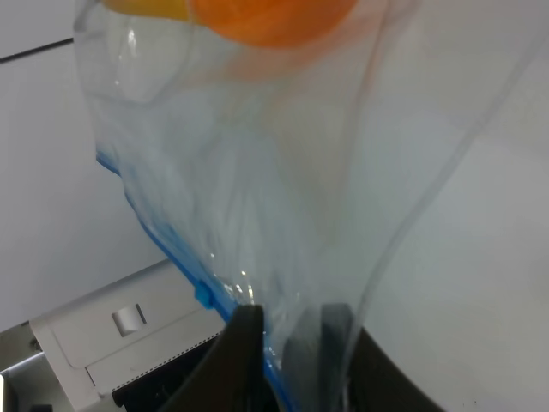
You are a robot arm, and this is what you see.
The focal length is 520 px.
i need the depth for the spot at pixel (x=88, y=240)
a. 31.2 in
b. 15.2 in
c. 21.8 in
a.
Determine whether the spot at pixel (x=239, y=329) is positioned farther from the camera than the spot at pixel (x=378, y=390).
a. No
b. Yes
b.
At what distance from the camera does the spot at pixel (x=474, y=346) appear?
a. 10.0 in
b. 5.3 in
a.
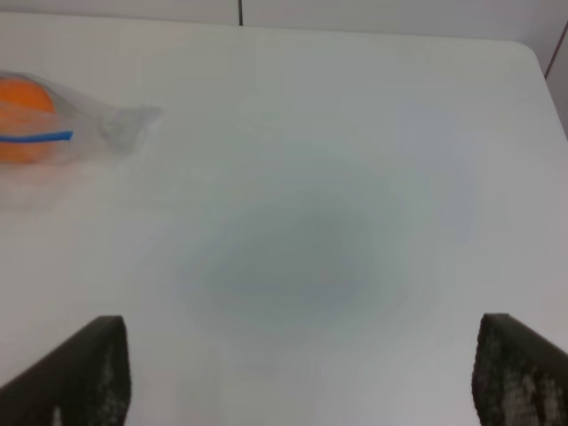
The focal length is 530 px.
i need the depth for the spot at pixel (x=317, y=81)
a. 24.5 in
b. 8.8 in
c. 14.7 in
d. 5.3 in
a.
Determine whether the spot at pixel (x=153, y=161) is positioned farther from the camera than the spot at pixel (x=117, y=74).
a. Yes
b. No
b.
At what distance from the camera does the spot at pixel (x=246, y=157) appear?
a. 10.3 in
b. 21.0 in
b.
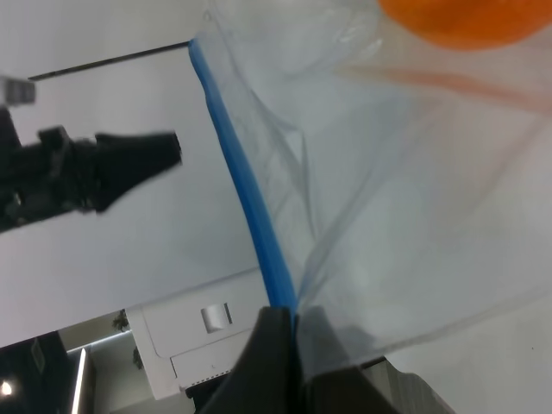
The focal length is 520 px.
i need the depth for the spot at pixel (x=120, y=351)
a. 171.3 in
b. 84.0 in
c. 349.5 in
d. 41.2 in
a.
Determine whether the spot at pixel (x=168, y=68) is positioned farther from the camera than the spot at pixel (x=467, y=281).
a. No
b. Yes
b.
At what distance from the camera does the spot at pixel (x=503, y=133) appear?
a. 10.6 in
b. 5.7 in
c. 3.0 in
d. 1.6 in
a.
